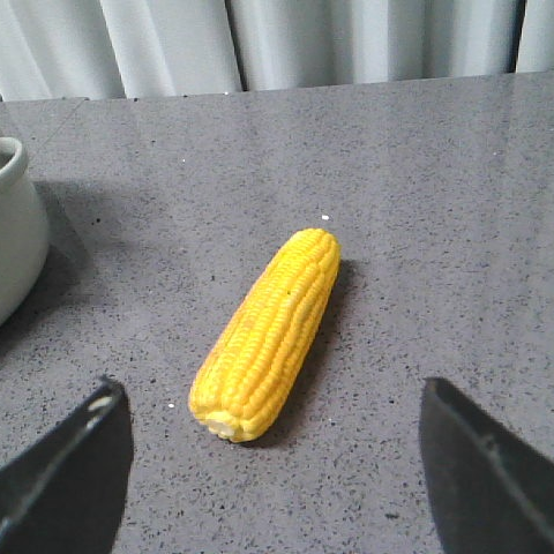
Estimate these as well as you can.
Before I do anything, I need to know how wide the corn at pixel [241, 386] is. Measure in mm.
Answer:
48 mm or so.
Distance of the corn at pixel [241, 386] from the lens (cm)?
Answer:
Looks like 29.4 cm.
